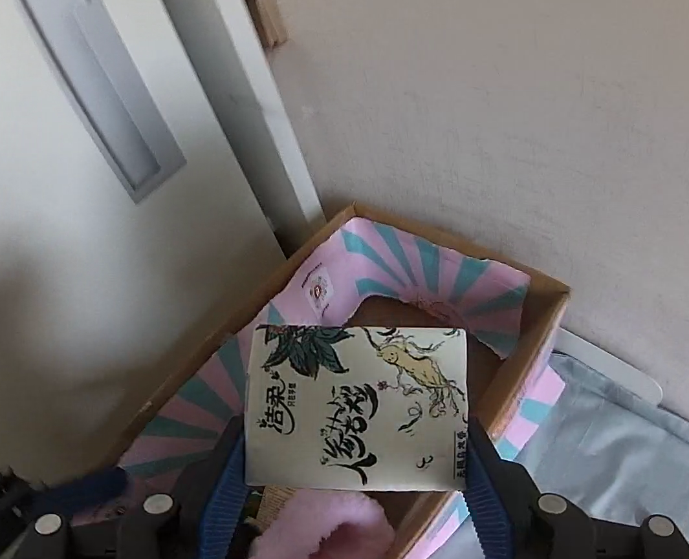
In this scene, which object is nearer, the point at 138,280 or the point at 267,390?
the point at 267,390

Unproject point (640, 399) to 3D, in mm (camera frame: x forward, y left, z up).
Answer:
(211, -205, -78)

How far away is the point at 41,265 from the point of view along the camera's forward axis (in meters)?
0.222

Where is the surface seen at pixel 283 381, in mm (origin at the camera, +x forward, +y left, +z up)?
(110, 17, -29)

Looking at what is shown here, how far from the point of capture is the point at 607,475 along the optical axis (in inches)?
7.53

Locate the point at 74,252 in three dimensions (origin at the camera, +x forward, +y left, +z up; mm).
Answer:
(242, 196, 24)

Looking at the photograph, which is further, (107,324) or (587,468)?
(107,324)

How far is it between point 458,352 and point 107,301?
10.80 inches

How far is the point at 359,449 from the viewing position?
0.102 metres

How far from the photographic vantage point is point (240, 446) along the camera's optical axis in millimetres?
102

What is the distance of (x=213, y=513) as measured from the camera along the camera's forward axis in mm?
75

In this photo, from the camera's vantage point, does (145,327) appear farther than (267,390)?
Yes

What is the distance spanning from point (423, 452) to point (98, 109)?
285 mm

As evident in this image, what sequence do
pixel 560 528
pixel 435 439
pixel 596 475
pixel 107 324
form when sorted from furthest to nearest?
pixel 107 324 → pixel 596 475 → pixel 435 439 → pixel 560 528

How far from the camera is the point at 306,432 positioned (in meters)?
0.104

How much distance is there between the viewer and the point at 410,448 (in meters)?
0.102

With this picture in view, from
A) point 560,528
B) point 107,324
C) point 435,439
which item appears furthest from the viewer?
point 107,324

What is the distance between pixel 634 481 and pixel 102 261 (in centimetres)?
40.7

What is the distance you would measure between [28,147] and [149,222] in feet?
0.399

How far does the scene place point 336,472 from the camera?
0.326 ft

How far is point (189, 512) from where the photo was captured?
0.072 m

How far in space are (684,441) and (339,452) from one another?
10.24 inches

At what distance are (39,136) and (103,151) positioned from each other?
0.053 m
